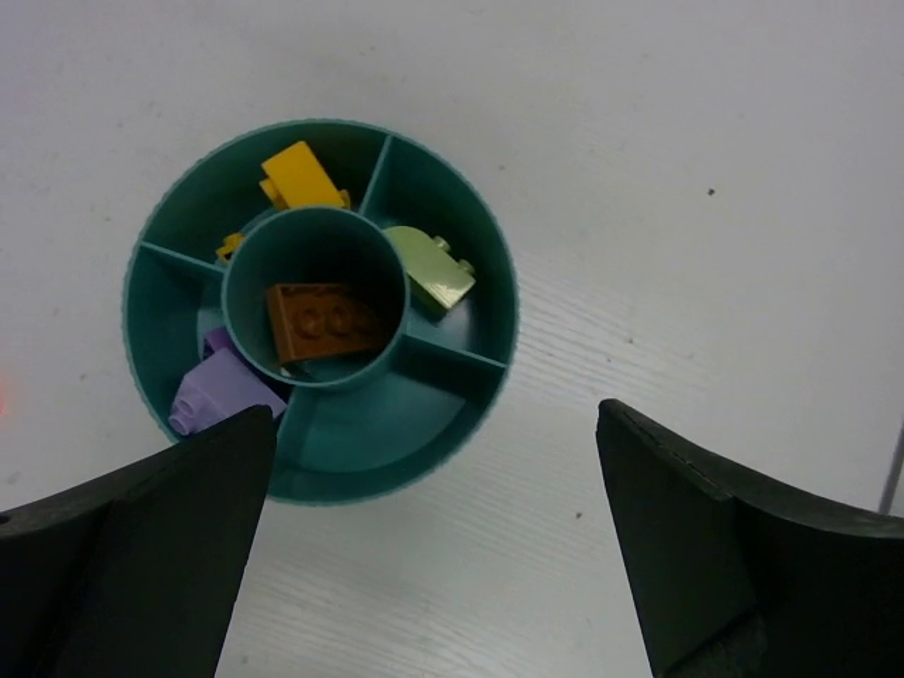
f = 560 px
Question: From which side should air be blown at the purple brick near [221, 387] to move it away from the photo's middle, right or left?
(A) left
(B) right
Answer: B

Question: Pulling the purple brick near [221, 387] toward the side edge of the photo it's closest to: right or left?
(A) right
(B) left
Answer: B

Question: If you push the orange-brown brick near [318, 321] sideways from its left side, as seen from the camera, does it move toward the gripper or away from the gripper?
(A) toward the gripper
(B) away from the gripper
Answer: A

